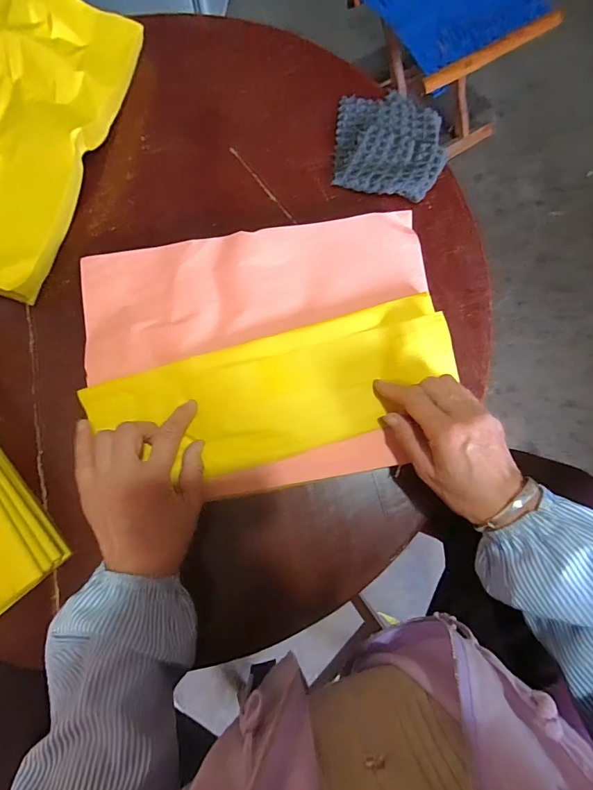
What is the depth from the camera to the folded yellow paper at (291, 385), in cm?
38.9
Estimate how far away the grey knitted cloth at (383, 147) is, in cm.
46.2
